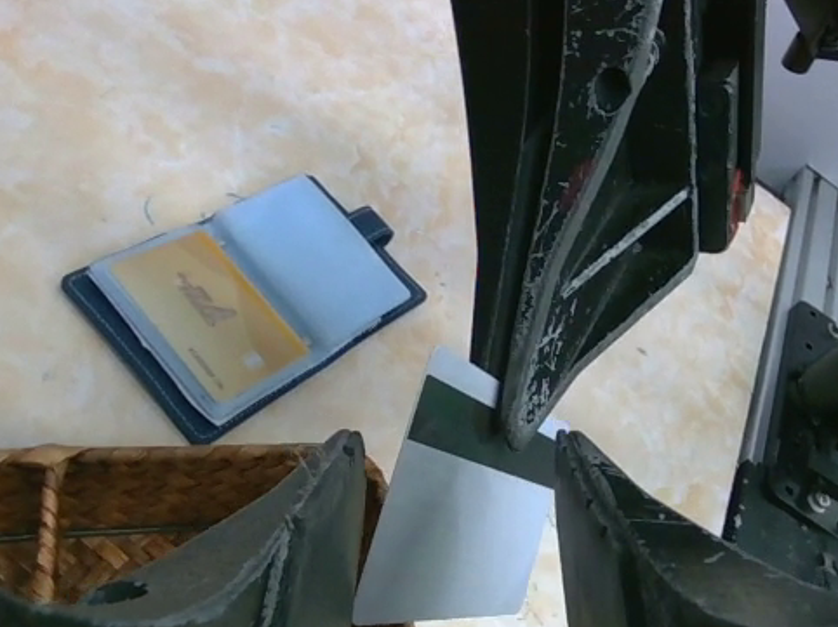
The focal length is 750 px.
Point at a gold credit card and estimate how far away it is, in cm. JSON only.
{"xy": [197, 297], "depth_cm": 35.9}
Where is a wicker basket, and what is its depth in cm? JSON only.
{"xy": [47, 516], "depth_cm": 21.8}
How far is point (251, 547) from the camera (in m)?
0.087
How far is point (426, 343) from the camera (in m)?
0.418
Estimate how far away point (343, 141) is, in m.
0.478
